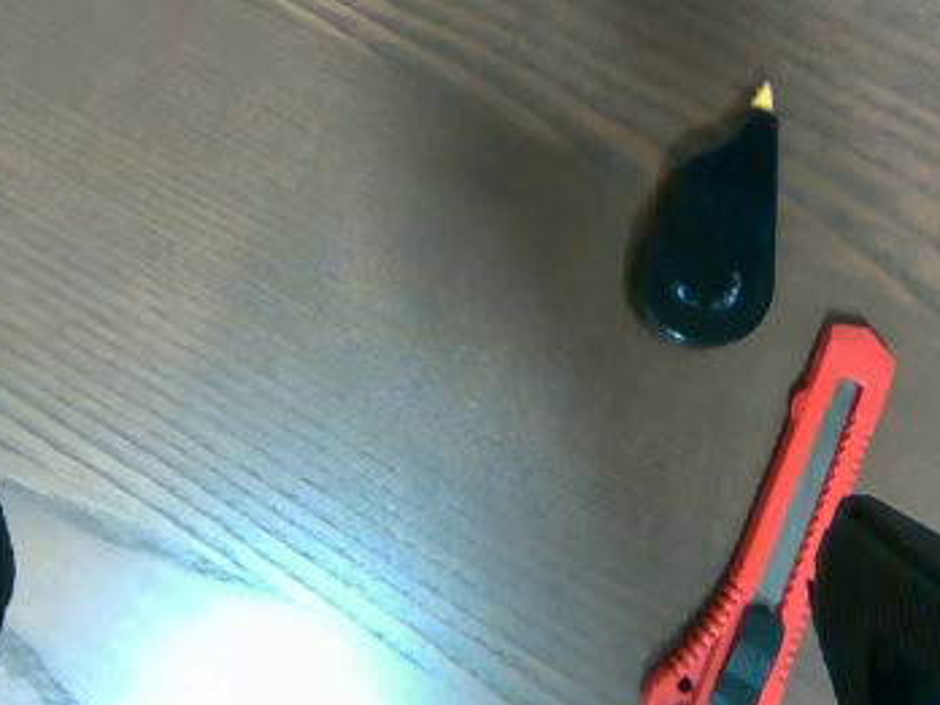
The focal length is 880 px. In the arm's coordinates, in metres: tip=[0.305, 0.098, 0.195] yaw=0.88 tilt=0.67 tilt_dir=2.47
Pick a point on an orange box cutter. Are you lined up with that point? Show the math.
Orange box cutter: at (727, 671)
Spot straight below the gripper: (408, 459)
Error right in the picture ≈ 0.101 m
Error up in the picture ≈ -0.064 m
Picture right, in the arm's axes = (cos(yaw), sin(yaw)) = (cos(0.88), sin(0.88)) = (0.637, 0.771)
Picture up, in the arm's axes = (-sin(yaw), cos(yaw)) = (-0.771, 0.637)
Move = error right × picture right + error up × picture up = 0.101 × (0.637, 0.771) + (-0.064) × (-0.771, 0.637) = (0.114, 0.037) m
New position = tip + move = (0.305, 0.098) + (0.114, 0.037) = (0.419, 0.135) m
Distance to move = √(0.114² + 0.037²) = 0.120 m
Lined up (within 0.02 m)? 0.120 ≥ 0.02, so no
